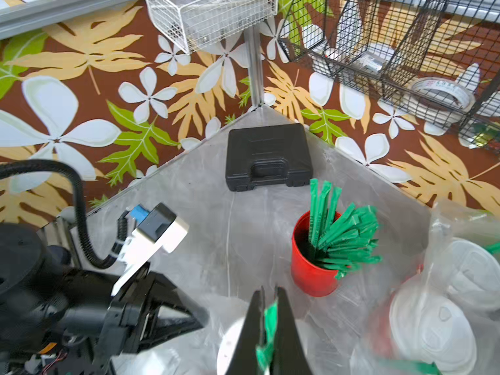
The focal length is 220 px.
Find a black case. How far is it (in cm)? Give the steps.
Location: (268, 157)
Edges: (226, 161), (309, 153)
Size in pixels = sqrt((309 - 226)**2 + (161 - 153)**2) = 83 px
Physical size ~ 22.6 cm
Depth = focal length * physical size / size in pixels = 220 * 22.6 / 83 = 59.9 cm
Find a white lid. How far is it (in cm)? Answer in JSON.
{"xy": [465, 272], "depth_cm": 29.0}
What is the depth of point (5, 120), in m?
0.44
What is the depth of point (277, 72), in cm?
74.9
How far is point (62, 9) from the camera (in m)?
0.41
